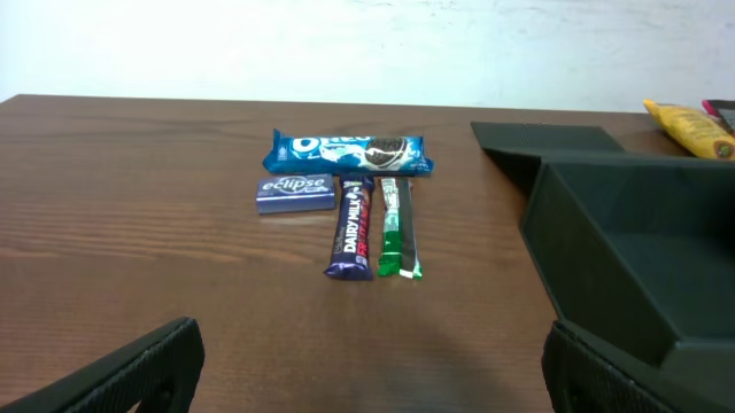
### Compared to pixel (345, 285), how much farther from the lens is pixel (408, 124) (m)? Number only.
0.246

### I'd like to know the distance between the spot near (643, 230) and pixel (631, 170). Give it in m. Number only.
0.076

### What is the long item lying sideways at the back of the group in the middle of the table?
It is a packet of Oreo cookies.

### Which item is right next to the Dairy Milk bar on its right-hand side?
A slim green and black packet is right next to it.

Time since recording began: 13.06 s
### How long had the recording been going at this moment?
13.06 seconds

### Depth to the spot near (643, 230), please. Give it in m. Number only.
0.360

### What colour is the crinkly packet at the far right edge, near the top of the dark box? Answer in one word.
Yellow

